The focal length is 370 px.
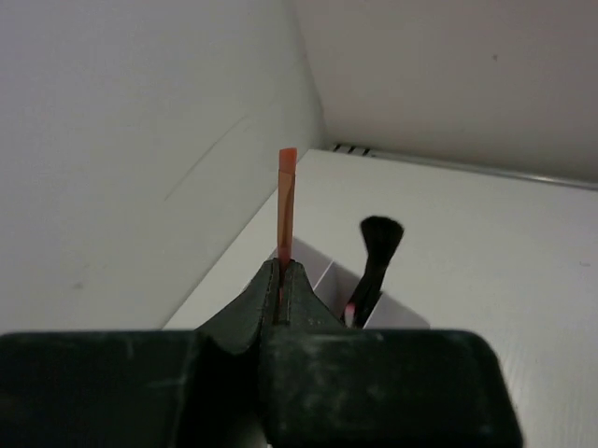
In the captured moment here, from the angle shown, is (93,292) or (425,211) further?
(425,211)

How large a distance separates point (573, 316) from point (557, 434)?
0.12 m

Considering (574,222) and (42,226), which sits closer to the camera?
(42,226)

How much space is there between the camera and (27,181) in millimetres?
311

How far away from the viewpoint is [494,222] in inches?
18.54

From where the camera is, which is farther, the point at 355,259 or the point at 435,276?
the point at 355,259

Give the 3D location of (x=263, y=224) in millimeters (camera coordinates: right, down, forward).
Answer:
(-61, 0, 571)

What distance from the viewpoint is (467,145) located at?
1.901 feet

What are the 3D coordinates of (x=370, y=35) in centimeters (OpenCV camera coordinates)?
(9.8, -27.3, 52.6)

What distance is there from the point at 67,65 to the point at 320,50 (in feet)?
1.24

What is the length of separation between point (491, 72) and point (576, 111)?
4.69 inches

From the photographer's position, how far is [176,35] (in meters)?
0.40

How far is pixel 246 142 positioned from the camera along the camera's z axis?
1.753ft

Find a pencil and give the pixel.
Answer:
(287,200)

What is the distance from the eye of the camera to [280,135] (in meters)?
0.60

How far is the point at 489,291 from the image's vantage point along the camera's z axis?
40.7 centimetres

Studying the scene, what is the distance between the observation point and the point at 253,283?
11.8cm

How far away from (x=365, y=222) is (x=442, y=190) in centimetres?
26.3
